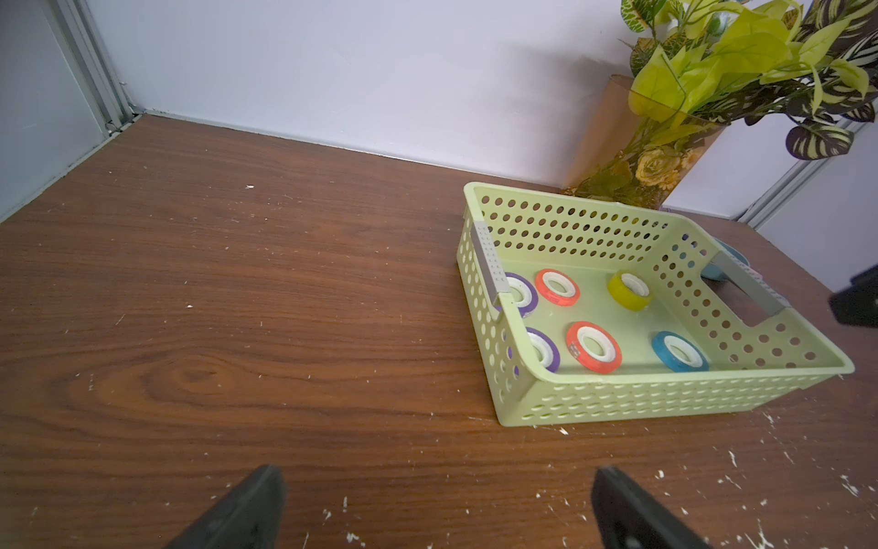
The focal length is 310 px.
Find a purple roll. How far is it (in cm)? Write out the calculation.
Pixel: (519, 282)
Edges: (518, 275), (532, 312)
Size in pixels = sqrt((532 - 518)^2 + (312 - 275)^2) = 40 px
Actual size ≈ 4.5 cm
Depth = focal length * actual size / size in pixels = 310 * 4.5 / 40 = 34.9 cm
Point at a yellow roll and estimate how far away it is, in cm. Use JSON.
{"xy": [629, 290], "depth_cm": 36.7}
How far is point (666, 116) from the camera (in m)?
0.387
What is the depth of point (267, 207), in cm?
35.4
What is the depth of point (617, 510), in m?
0.078
